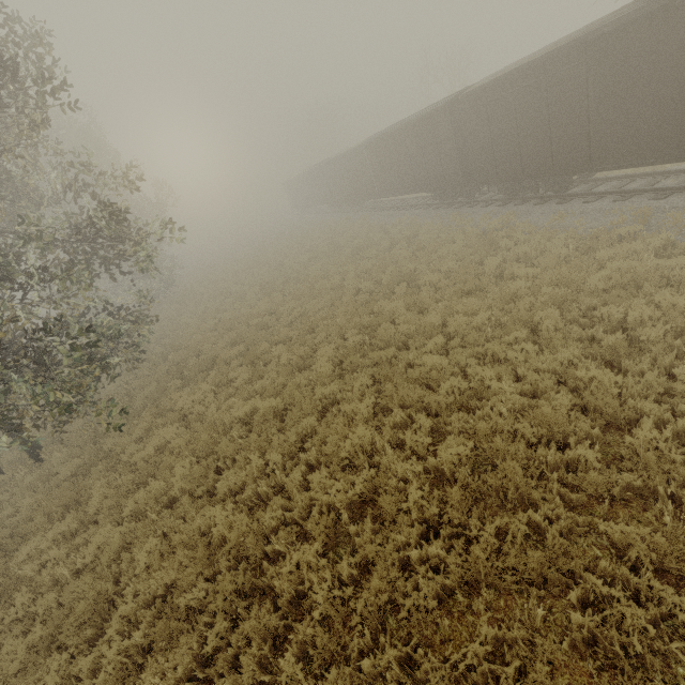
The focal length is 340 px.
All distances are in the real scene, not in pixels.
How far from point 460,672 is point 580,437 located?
139 inches

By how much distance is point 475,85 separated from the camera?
13758 mm

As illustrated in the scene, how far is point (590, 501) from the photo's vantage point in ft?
15.3

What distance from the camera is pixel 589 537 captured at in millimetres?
4277

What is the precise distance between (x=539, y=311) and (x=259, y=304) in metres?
13.0

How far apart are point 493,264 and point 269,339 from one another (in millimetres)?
8285

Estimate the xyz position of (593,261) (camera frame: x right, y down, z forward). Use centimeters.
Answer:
(674, -217, 920)

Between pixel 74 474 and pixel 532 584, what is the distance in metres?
11.7

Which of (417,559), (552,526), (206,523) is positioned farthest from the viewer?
(206,523)

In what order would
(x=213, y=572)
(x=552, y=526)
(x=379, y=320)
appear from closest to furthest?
(x=552, y=526), (x=213, y=572), (x=379, y=320)

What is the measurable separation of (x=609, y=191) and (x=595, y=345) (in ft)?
27.7

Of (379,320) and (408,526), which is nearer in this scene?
(408,526)

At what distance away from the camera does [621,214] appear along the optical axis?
403 inches

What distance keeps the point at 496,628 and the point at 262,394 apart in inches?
307

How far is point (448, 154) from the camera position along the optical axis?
16.4m

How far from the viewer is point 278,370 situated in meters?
11.0

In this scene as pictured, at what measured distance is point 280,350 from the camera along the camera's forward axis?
11.2 metres

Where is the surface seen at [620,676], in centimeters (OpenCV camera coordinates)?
(249, 299, 307)

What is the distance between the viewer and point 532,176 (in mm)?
13023

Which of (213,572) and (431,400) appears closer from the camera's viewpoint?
(213,572)

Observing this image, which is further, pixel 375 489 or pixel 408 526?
pixel 375 489

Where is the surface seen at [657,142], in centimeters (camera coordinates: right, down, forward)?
(847, -536, 920)

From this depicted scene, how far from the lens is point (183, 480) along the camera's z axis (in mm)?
7676
